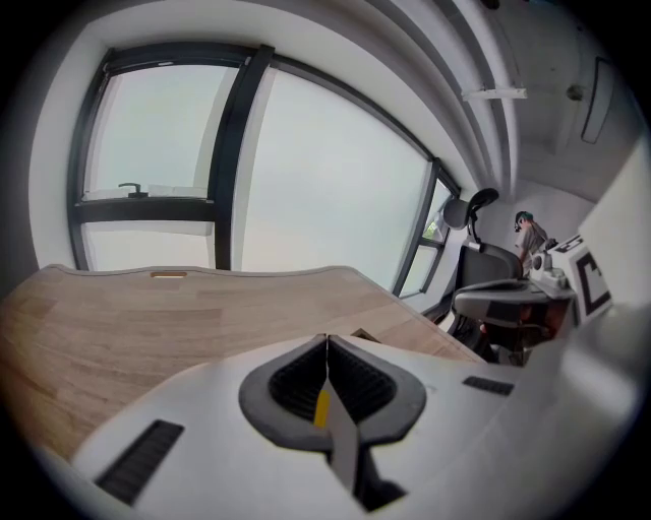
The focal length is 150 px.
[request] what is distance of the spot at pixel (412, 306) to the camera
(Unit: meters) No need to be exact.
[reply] 1.80 meters.
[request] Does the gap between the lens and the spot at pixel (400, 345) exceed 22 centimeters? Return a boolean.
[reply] True
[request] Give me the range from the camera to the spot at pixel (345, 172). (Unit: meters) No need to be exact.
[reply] 0.92 meters.
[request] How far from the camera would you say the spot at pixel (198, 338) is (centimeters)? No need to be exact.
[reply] 20 centimeters.
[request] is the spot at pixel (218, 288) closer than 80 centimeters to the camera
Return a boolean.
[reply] True
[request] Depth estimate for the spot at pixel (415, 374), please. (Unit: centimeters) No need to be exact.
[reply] 5 centimeters.
